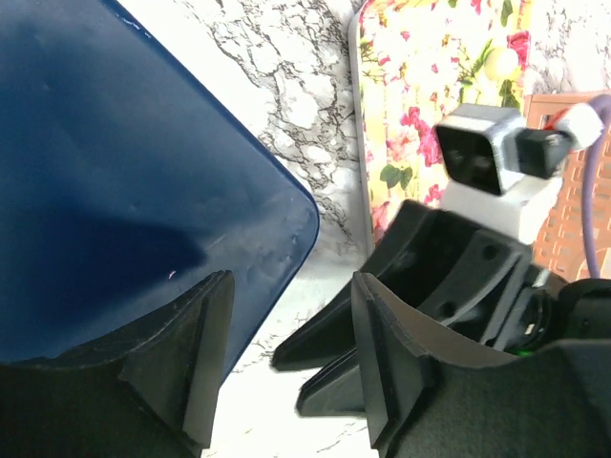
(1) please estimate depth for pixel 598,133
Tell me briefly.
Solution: Approximately 178 mm.
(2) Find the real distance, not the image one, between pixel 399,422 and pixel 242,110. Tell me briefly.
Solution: About 185 mm apart.
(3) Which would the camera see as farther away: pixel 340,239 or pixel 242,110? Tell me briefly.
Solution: My answer is pixel 340,239.
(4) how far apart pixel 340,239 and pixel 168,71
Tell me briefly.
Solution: ~191 mm
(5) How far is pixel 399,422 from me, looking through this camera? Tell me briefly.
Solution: 82 mm or so.
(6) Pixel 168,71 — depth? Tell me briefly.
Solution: About 129 mm.
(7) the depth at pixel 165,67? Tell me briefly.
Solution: That's 128 mm.
